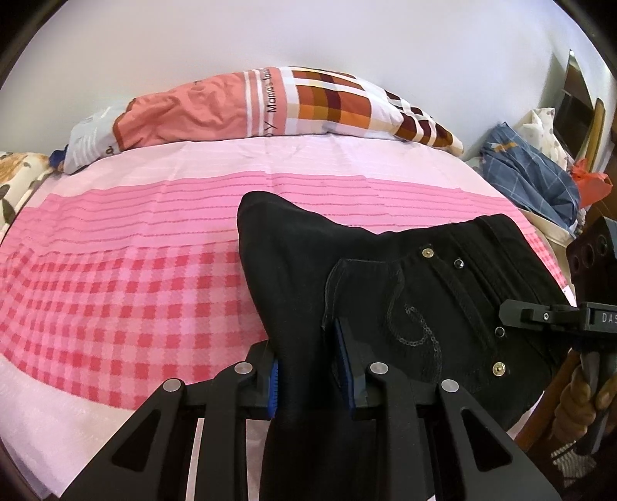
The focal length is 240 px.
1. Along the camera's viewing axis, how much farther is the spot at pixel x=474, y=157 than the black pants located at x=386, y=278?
About 0.569 m
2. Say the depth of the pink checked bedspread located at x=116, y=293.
About 0.168 m
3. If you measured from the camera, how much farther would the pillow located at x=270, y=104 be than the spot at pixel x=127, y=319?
About 0.208 m
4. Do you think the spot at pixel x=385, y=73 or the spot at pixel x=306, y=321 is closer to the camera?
The spot at pixel x=306, y=321
